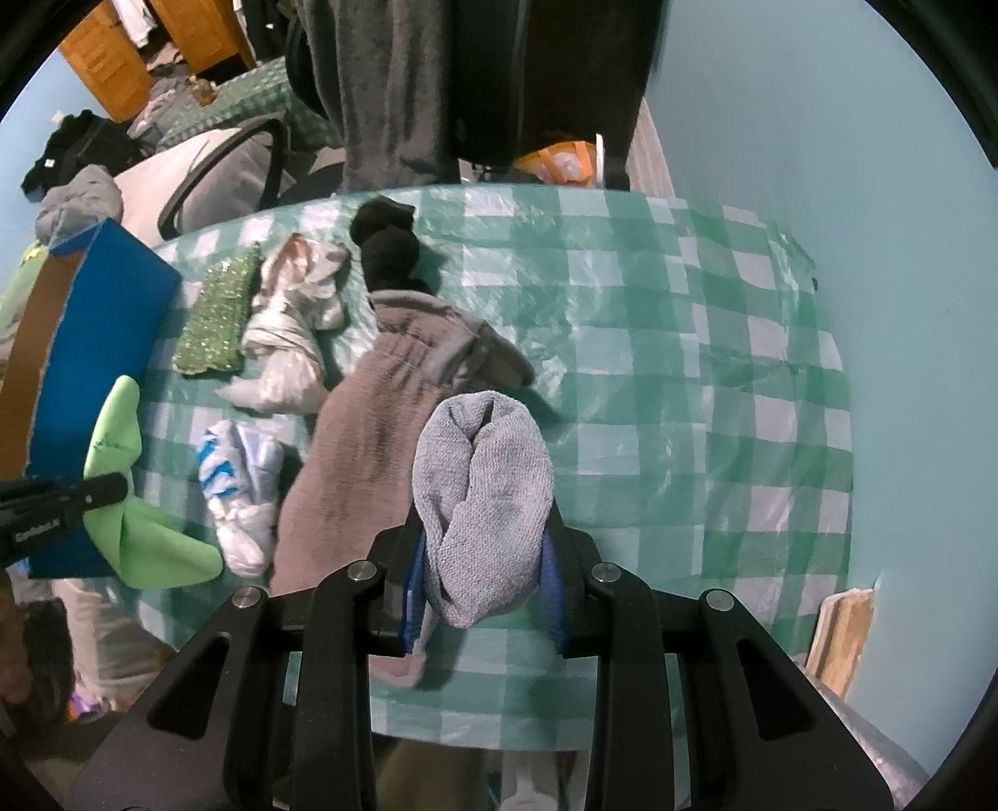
Pushing the grey towel at x=483, y=477 to the green sparkly cloth at x=216, y=322 moves it, in depth from the camera, farther
With respect to the green sparkly cloth at x=216, y=322, the grey towel at x=483, y=477 is positioned to the right in the frame.
Toward the grey towel at x=483, y=477, the green sparkly cloth at x=216, y=322 must move in the image in this vertical direction: down.
